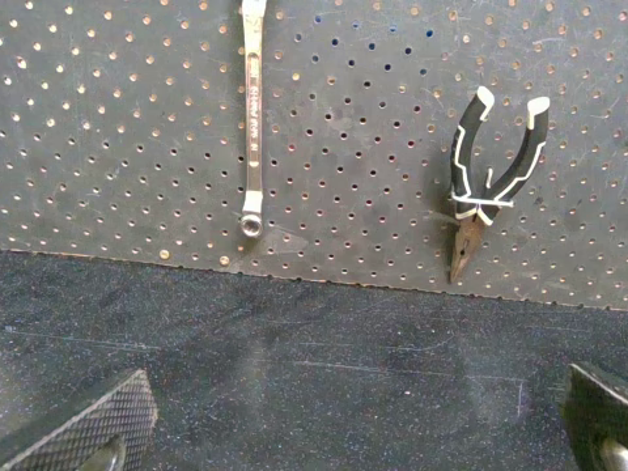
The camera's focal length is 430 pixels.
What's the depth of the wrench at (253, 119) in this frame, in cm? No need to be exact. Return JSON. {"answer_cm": 32}
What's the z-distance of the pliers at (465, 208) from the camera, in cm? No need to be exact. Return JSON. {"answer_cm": 31}
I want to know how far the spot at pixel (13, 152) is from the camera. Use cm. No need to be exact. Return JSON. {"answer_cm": 35}
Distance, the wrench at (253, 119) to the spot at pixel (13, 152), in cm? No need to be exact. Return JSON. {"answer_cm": 19}
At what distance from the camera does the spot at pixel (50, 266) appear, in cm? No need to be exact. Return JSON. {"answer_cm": 37}
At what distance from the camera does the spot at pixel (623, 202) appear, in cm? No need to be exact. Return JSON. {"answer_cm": 32}
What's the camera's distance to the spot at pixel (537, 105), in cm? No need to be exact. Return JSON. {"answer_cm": 25}
